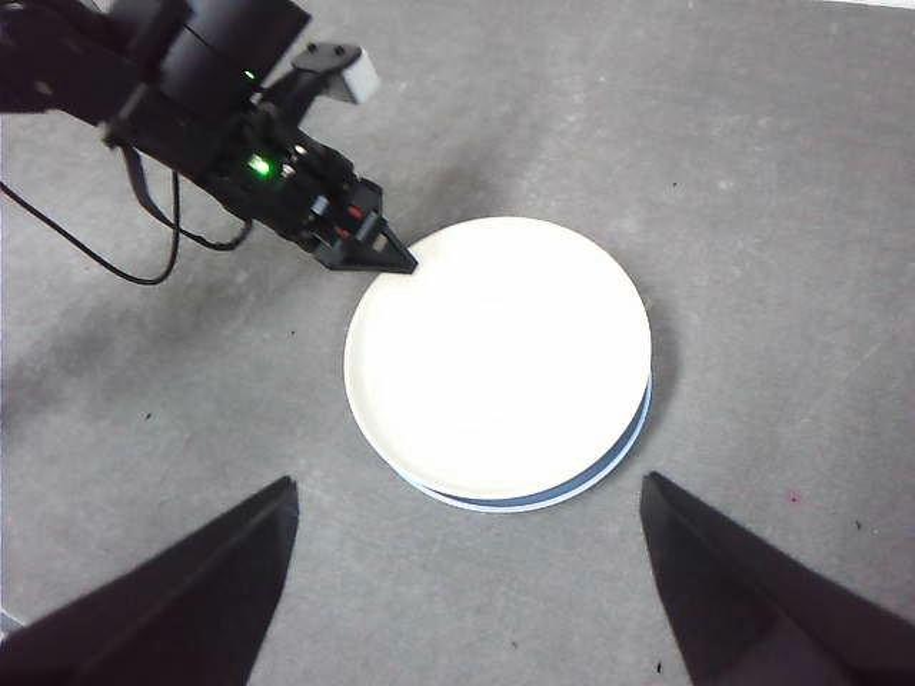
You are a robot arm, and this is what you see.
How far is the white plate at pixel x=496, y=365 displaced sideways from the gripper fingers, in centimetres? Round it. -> From here, 2 cm right.
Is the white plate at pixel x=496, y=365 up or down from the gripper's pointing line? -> You'd move down.
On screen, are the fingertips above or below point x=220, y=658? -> The fingertips appear above point x=220, y=658 in the photo.
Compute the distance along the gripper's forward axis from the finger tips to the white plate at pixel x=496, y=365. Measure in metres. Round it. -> The white plate at pixel x=496, y=365 is 0.29 m ahead.
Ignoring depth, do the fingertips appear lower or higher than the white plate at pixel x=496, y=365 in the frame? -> The fingertips are lower in the frame.
